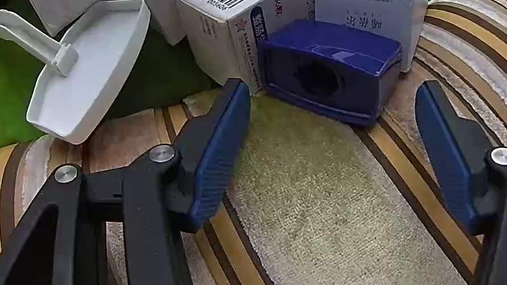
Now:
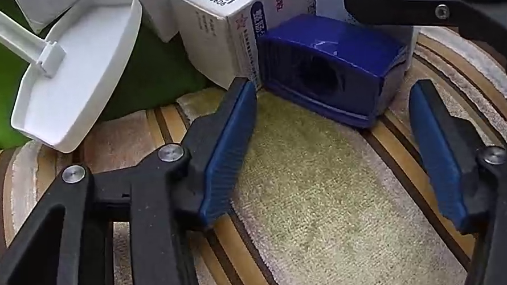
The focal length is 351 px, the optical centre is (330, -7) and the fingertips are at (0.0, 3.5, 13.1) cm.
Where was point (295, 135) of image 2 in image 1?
[290, 132]
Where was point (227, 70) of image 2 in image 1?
[229, 71]
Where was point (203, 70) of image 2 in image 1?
[207, 72]
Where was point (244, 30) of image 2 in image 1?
[244, 33]
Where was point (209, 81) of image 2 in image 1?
[214, 82]
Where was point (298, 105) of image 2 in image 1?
[296, 106]
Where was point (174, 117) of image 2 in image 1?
[180, 115]
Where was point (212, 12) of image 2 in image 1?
[214, 16]
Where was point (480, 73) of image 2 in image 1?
[476, 74]
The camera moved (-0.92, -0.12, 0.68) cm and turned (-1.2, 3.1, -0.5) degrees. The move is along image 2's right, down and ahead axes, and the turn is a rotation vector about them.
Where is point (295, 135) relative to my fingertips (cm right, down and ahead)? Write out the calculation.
Match in image 1: (290, 132)
Lens distortion: small
With the camera's turn undone = (290, 132) rotated by (1.2, -3.1, 0.5) degrees = (270, 124)
Shift in x = 270 - 295 = -25 px
Pixels from centre = 270 - 330 = -60 px
Depth = (focal length * move right - pixels from centre * move ahead) / shift = (351 * (-0.92) - (-60) * 0.68) / (-25) = (-322.92 - (-40.8)) / (-25) = -282.12 / (-25) = 11.3 cm
Right of the camera ≈ -1.2 cm
Down from the camera ≈ 4.9 cm
Offset = (right, down, depth) - fingertips = (-1.2, 4.9, 11.3) - (0.0, 3.5, 13.1) = (-1.2, 1.4, -1.8) cm
Between the fingers? yes
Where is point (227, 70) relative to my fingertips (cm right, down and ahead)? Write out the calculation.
Match in image 1: (229, 71)
Lens distortion: small
With the camera's turn undone = (229, 71) rotated by (1.2, -3.1, 0.5) degrees = (208, 64)
Shift in x = 208 - 227 = -19 px
Pixels from centre = 208 - 330 = -122 px
Depth = (focal length * move right - pixels from centre * move ahead) / shift = (351 * (-0.92) - (-122) * 0.68) / (-19) = (-322.92 - (-82.96)) / (-19) = -239.96 / (-19) = 12.6 cm
Right of the camera ≈ -3.9 cm
Down from the camera ≈ 2.9 cm
Offset = (right, down, depth) - fingertips = (-3.9, 2.9, 12.6) - (0.0, 3.5, 13.1) = (-3.9, -0.6, -0.5) cm
Between the fingers? maybe
